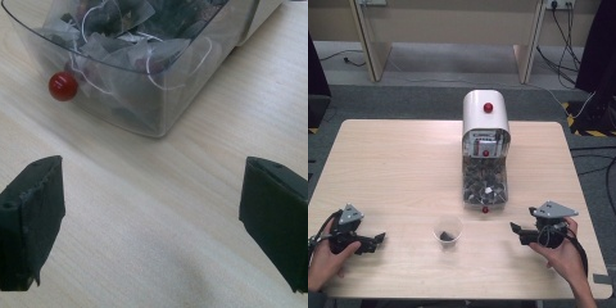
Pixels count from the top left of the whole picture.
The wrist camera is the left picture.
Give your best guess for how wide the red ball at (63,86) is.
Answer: 1.6 cm.
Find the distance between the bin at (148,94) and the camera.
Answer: 14.3 cm.
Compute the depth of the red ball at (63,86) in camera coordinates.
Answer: 16.2 cm.
